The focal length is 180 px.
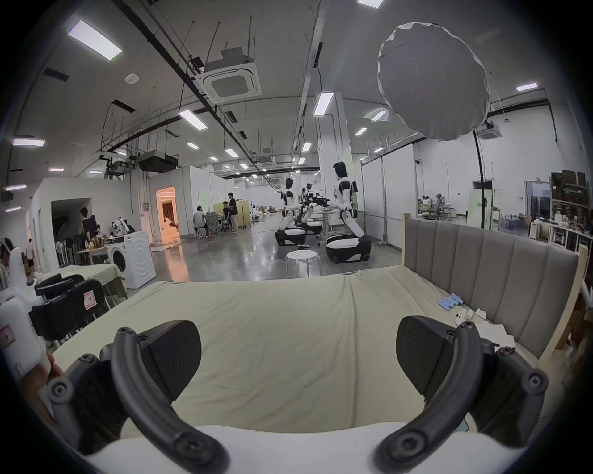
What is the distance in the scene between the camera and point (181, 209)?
6431 mm

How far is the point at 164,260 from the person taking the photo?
372.7 cm

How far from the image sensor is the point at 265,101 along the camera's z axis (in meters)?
5.601

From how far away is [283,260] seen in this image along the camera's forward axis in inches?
126.01

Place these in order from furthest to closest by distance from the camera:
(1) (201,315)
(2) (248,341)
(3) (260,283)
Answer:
(3) (260,283), (1) (201,315), (2) (248,341)

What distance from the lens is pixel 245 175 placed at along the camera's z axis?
7589mm

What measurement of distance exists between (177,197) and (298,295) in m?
7.708

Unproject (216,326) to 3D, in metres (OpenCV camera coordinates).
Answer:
(-0.350, 0.388, 0.656)

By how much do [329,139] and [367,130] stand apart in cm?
381.6

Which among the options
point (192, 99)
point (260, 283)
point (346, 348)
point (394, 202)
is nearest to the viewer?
point (346, 348)

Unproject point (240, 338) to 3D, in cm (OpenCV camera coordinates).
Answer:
(-21.5, 39.2, 58.3)

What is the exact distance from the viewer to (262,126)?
23.530 ft

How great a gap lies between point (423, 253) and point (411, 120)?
36.56 inches

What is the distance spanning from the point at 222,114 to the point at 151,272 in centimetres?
618.3

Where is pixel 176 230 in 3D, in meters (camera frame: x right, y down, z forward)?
(-5.426, -0.300, 6.780)

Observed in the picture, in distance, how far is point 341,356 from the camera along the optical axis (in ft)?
1.530

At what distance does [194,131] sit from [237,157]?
248.8 centimetres

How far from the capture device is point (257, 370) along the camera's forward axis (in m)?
0.432

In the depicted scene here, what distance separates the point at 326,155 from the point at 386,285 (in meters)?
5.979

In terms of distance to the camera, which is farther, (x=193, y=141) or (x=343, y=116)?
(x=193, y=141)

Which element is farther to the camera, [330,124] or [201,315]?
[330,124]

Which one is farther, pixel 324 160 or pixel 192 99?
pixel 324 160

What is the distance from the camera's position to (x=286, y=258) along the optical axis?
1.783 metres
